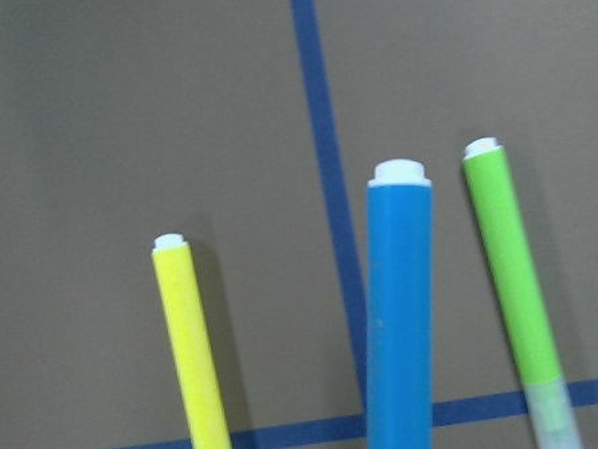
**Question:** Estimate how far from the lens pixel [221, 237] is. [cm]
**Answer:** 29

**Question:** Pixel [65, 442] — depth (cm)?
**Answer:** 31

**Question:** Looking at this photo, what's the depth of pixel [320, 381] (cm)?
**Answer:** 28

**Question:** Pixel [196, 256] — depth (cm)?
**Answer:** 29

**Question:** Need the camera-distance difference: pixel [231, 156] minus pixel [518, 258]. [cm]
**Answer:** 4

